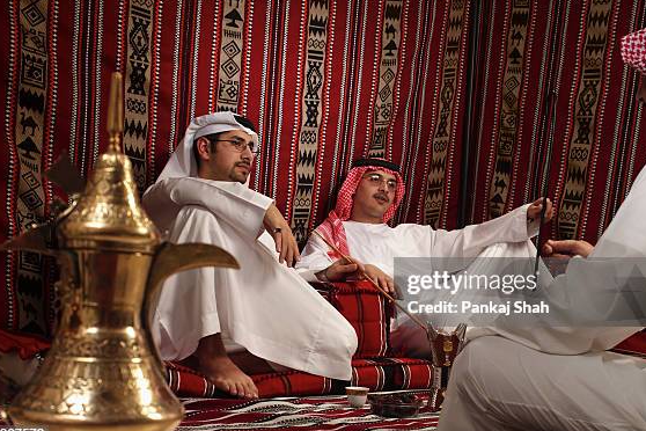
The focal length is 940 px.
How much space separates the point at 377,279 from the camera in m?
4.20

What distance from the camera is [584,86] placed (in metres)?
4.93

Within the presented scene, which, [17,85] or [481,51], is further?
[481,51]

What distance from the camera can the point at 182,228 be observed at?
12.4 feet

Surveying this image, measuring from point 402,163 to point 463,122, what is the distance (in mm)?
481

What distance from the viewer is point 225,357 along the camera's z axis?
11.8 ft

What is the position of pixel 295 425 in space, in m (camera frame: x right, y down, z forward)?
(-0.08, 0.65, 2.90)

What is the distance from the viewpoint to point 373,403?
10.4 feet

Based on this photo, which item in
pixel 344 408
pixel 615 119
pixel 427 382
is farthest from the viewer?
pixel 615 119

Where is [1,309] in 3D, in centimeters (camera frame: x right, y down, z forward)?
(-130, 38, 380)

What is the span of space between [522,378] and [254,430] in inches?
35.0

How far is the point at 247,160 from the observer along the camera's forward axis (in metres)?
4.37

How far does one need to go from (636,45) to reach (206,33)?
2452 mm

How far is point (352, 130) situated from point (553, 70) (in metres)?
1.14

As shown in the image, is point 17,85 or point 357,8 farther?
point 357,8

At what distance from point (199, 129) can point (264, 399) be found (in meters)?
1.40

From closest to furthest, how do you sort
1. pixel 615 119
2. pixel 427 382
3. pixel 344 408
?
pixel 344 408 → pixel 427 382 → pixel 615 119

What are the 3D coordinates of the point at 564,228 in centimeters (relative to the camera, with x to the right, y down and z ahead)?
(128, 7, 496)

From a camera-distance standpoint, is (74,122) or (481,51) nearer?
(74,122)

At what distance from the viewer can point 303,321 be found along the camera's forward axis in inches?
150

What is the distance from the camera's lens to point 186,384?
336 cm

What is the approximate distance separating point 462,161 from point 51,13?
245 centimetres

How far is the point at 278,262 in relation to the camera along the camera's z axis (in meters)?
3.80
